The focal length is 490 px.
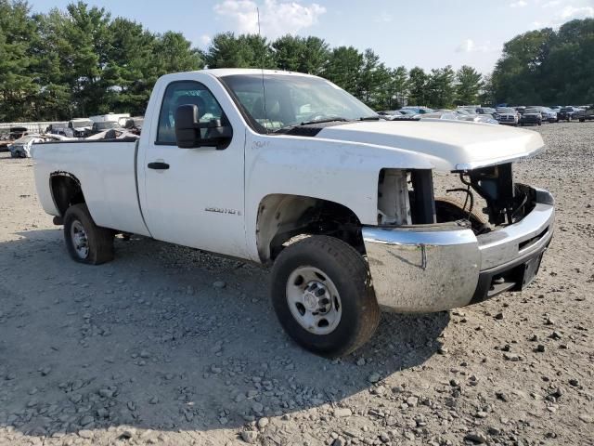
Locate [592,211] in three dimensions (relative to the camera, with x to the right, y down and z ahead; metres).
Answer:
(4.59, -0.18, 7.58)

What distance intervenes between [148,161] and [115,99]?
5464 cm

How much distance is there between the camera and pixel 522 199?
414 centimetres

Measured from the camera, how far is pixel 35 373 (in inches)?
133

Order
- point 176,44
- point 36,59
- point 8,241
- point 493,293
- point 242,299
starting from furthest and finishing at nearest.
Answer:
point 176,44 → point 36,59 → point 8,241 → point 242,299 → point 493,293

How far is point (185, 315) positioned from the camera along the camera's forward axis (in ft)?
14.1

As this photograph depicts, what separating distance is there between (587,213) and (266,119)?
19.5ft

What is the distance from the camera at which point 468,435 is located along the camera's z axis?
103 inches

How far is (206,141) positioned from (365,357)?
200cm

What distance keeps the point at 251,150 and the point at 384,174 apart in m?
1.07

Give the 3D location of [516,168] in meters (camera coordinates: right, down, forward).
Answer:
(5.90, -1.46, 13.12)

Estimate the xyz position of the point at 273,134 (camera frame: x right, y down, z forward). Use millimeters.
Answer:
(-179, -670, 3695)

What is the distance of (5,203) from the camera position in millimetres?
10523

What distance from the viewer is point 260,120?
3846 millimetres

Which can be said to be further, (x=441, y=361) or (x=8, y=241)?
(x=8, y=241)

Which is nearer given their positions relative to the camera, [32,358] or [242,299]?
[32,358]

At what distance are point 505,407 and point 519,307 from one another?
5.15 feet

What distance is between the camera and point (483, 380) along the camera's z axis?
10.3ft

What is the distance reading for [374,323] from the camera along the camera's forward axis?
3.22 meters

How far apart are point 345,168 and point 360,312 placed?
92 centimetres

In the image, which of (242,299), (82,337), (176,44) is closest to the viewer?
(82,337)

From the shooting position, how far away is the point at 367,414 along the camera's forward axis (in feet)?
9.39

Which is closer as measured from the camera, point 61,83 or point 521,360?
point 521,360
